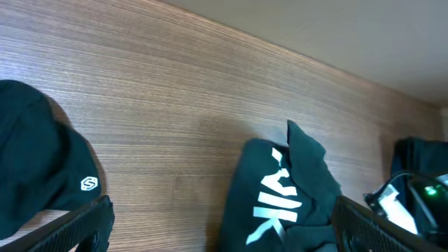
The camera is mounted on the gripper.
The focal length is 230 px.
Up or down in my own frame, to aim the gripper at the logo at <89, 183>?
In the gripper frame, the vertical direction toward the logo at <89, 183> is down.
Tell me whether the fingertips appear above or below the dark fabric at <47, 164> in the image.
In the image, the fingertips are below the dark fabric at <47, 164>.
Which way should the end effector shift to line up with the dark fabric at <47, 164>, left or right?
It's left for the dark fabric at <47, 164>.
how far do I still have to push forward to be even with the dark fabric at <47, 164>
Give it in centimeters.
13.4 cm from the fingertips.
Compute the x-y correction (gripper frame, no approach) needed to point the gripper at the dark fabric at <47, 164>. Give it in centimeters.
It's 19.5 cm to the left and 7.5 cm down in the gripper's frame.
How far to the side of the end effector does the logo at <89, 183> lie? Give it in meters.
Should be 0.164 m to the left.
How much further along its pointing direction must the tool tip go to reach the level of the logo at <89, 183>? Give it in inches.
That'd be 5.7 in.
